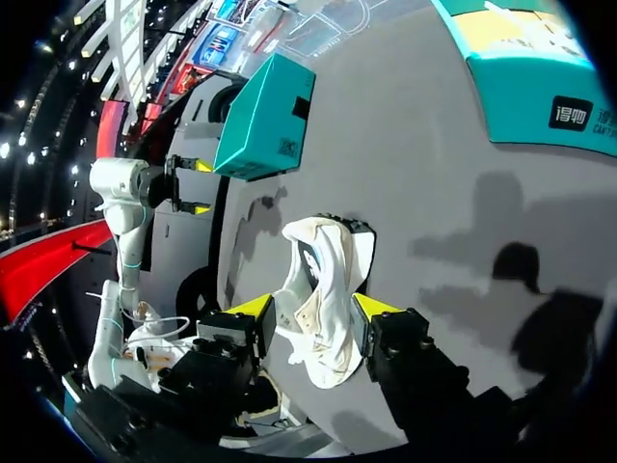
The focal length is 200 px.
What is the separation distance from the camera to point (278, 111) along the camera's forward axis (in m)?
0.42

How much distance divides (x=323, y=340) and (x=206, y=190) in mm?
2555

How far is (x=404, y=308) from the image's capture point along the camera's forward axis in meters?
0.24

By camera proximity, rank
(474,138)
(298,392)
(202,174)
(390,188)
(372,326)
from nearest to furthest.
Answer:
1. (372,326)
2. (474,138)
3. (390,188)
4. (298,392)
5. (202,174)

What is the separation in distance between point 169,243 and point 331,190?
98.74 inches

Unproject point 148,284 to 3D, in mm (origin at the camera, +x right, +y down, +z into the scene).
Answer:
(-2081, 782, 1887)

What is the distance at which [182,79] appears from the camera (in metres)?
4.31

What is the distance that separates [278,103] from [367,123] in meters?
0.23

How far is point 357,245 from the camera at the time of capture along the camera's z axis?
27.6 cm

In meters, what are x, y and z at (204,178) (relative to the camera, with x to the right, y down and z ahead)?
(-1.370, -0.549, 2.294)

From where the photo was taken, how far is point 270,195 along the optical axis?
0.57m

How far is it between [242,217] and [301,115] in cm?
43.8

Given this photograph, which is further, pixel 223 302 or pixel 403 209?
pixel 223 302

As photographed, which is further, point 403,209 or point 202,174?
point 202,174

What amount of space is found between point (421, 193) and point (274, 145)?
321mm

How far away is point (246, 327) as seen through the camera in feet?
0.25

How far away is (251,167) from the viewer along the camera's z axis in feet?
1.74

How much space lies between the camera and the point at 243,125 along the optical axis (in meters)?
0.72

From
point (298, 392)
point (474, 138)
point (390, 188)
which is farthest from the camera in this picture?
point (298, 392)

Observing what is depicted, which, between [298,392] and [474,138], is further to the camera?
[298,392]

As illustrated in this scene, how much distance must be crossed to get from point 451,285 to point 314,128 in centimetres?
41.8

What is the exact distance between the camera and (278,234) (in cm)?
50.9

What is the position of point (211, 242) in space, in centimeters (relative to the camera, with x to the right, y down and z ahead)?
(-131.3, 26.1, 241.1)
